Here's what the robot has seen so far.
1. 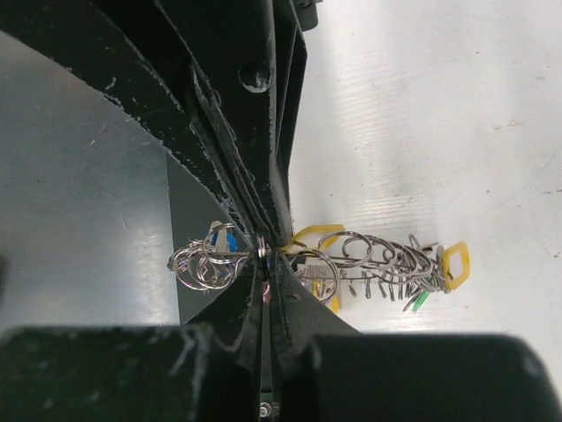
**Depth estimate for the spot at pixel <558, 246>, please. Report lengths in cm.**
30.7

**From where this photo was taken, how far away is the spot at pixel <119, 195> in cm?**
41.2

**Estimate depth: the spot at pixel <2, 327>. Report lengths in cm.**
43.9

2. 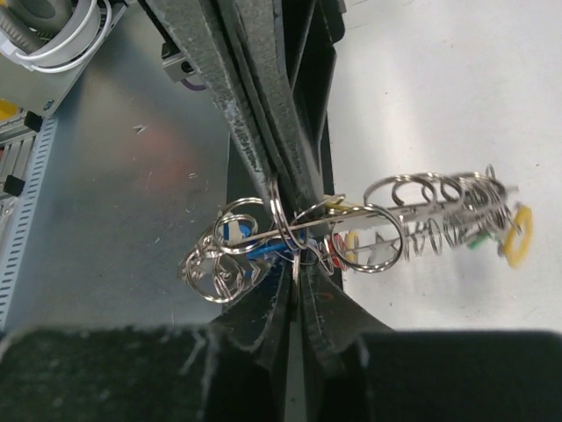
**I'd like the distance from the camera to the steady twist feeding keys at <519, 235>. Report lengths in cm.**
29.9

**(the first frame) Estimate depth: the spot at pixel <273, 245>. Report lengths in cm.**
14.9

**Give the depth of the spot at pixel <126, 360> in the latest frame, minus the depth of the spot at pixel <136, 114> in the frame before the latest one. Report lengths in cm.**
-6.9

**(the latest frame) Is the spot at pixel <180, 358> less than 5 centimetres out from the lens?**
yes

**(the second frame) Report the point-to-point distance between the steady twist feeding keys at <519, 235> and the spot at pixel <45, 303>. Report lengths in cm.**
54.1

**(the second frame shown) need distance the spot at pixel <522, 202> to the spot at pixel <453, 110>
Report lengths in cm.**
11.5

